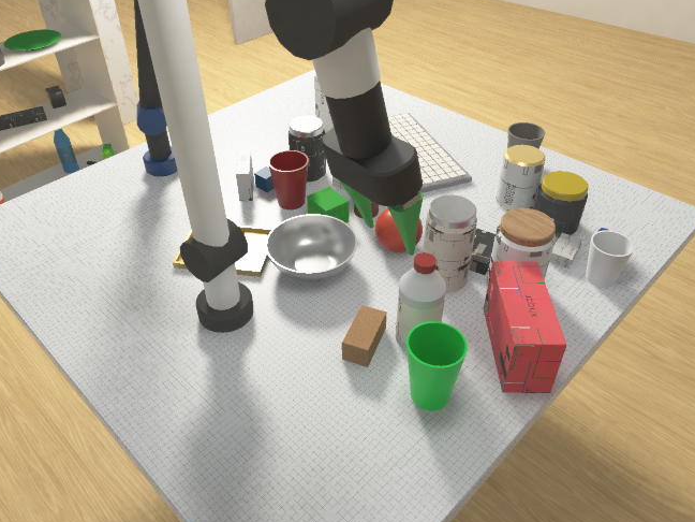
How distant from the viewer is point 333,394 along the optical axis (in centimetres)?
85.6

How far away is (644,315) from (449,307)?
111.7 cm

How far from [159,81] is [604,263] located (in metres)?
0.723

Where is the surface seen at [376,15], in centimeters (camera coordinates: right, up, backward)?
(2.3, 18.7, -45.5)

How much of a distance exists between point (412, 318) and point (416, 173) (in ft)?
1.218

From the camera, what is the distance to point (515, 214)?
943 mm

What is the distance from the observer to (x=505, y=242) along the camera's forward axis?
0.922 meters

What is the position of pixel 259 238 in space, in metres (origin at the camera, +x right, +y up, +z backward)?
(-0.164, 0.041, -1.110)

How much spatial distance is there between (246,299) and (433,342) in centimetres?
30.5

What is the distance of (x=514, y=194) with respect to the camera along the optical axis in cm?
114.4

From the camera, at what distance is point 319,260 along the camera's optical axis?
1063mm

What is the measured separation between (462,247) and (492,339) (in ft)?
0.479

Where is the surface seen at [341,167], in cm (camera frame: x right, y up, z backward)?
(-0.6, 8.7, -55.7)

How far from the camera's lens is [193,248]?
841 mm

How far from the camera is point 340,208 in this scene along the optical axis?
111.5 cm

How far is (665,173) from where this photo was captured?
7.877 feet

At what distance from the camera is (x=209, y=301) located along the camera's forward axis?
927 millimetres

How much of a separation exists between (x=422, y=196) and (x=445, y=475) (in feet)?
1.294
